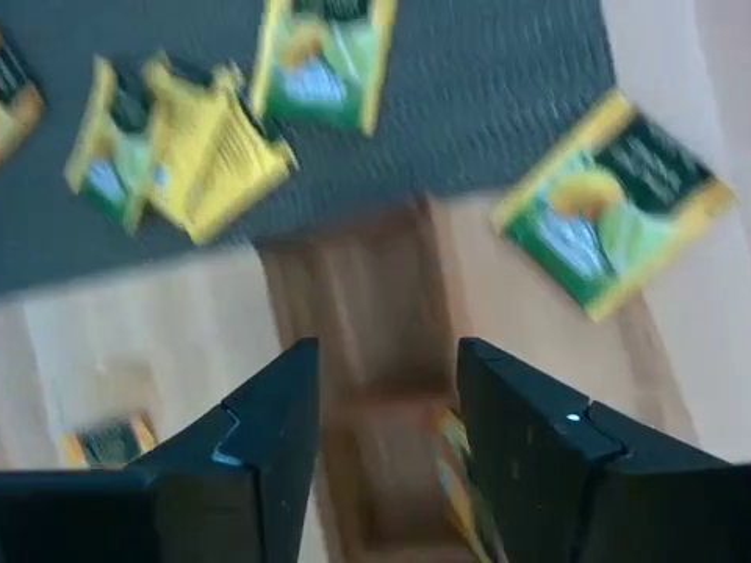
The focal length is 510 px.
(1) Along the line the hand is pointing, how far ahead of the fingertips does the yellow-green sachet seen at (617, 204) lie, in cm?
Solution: about 12.3 cm
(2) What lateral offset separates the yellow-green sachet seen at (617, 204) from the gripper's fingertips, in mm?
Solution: 106 mm right
